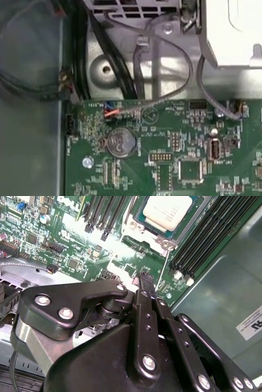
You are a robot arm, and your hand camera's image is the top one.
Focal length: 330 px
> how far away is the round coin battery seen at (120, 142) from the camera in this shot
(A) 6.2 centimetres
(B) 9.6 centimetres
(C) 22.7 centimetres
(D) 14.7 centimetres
C
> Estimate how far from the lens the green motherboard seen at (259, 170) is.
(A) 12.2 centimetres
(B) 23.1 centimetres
B
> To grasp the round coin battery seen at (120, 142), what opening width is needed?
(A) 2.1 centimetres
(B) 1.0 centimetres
A
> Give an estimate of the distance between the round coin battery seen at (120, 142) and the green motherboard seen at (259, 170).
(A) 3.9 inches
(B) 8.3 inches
A
